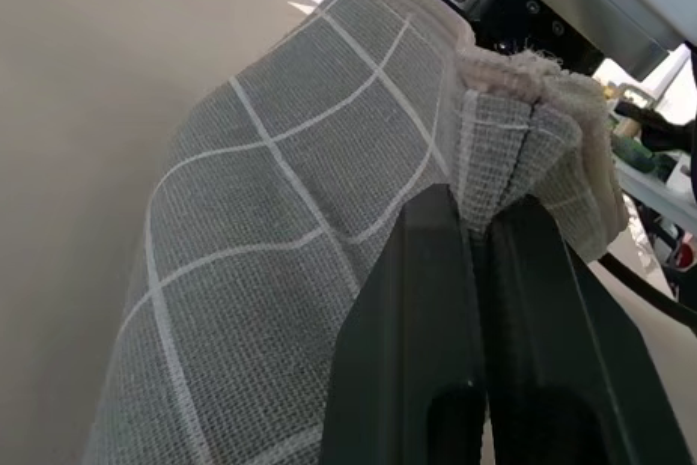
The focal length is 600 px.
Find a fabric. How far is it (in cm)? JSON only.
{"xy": [380, 104], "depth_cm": 14.3}
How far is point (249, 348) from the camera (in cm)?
9.3
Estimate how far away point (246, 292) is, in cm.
10.2
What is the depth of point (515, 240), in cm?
7.5
